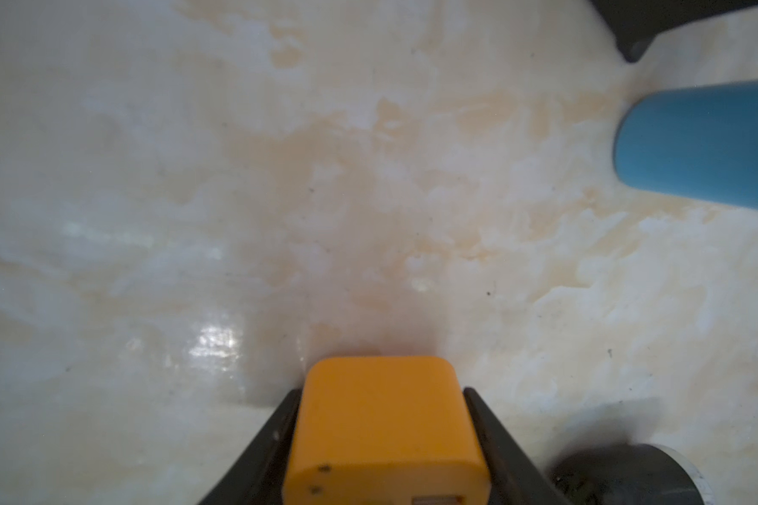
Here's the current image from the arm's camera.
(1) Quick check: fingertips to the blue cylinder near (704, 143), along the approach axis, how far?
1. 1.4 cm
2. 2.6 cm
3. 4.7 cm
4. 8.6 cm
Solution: 1.
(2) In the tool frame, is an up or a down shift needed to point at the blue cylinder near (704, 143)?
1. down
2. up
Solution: 2.
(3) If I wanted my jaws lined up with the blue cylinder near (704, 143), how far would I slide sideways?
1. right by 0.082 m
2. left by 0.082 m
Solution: 1.
